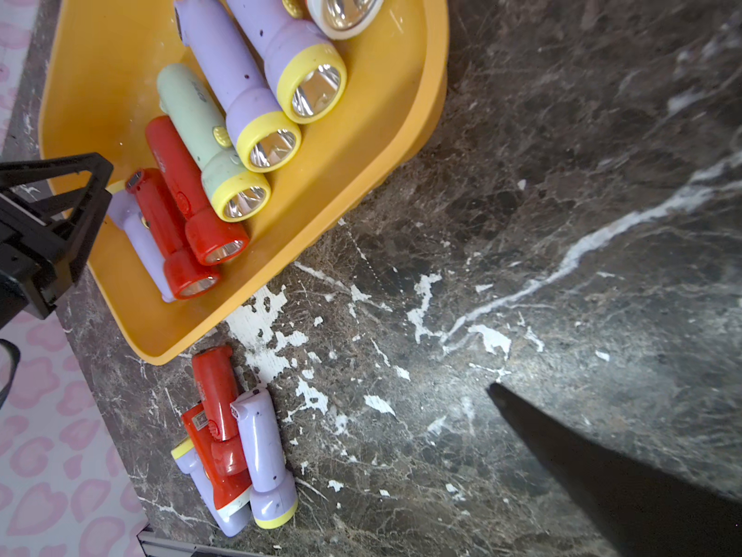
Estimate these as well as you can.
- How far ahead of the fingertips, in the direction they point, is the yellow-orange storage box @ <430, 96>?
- 2.5 in
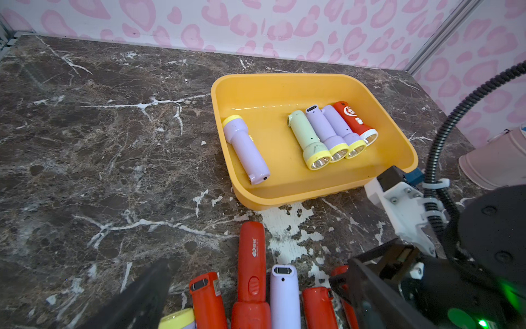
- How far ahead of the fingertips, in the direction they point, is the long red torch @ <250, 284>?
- 2.7 in
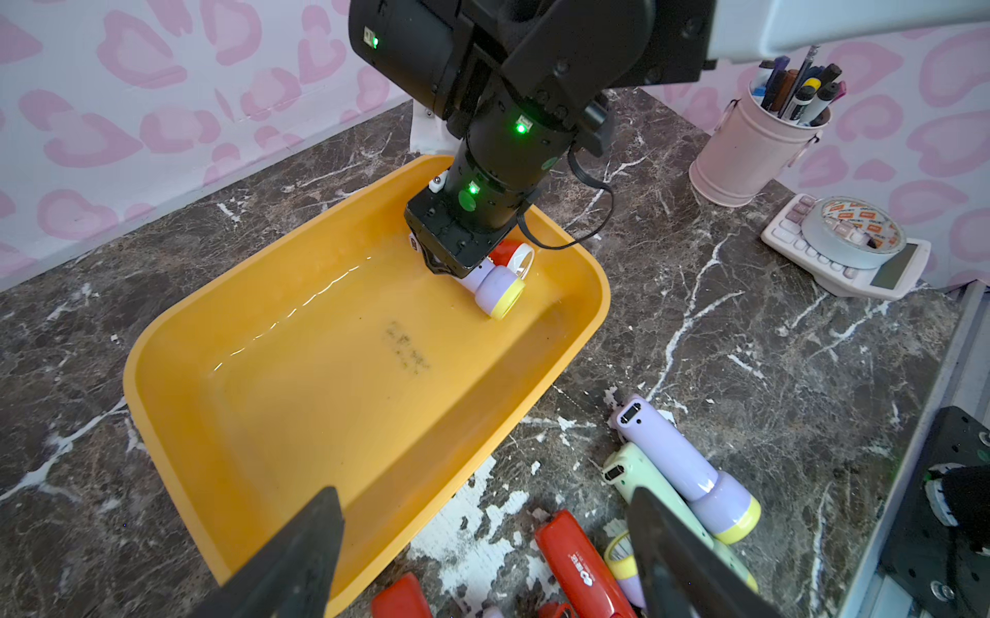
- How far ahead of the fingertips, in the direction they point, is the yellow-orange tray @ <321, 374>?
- 8.0 in
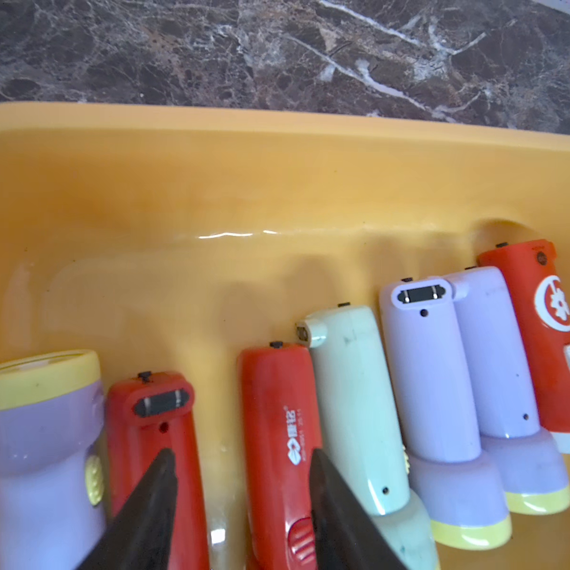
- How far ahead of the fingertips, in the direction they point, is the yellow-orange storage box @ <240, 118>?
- 2.2 in
